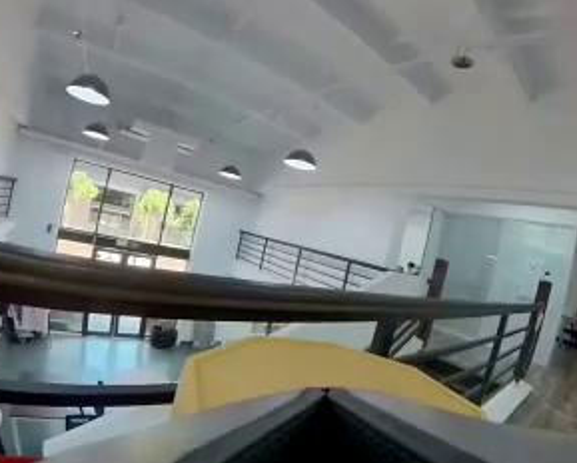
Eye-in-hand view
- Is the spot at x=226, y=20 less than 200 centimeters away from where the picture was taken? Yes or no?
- no
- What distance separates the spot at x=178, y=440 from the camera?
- ~6.8 centimeters
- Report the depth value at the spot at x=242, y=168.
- ~661.0 centimeters
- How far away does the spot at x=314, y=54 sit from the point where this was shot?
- ~370.1 centimeters
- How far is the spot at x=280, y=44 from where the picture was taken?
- ~362.3 centimeters
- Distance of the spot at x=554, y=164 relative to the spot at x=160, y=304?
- ~444.2 centimeters
